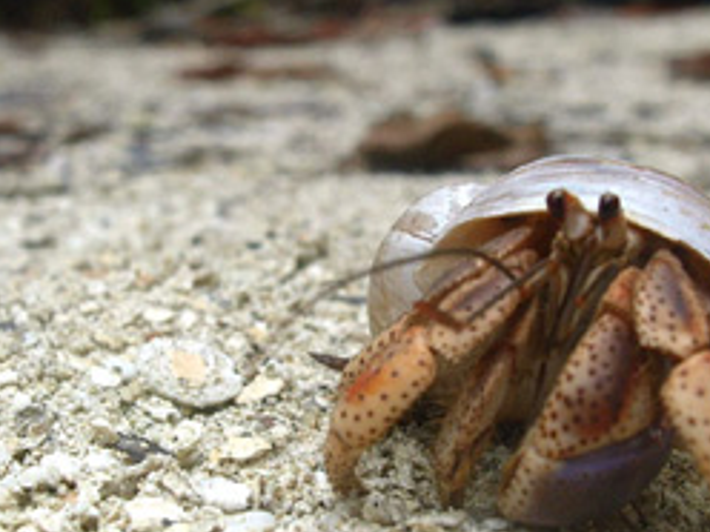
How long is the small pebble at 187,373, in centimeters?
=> Roughly 1.2 cm.
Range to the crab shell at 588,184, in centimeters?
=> Roughly 15.6 cm.
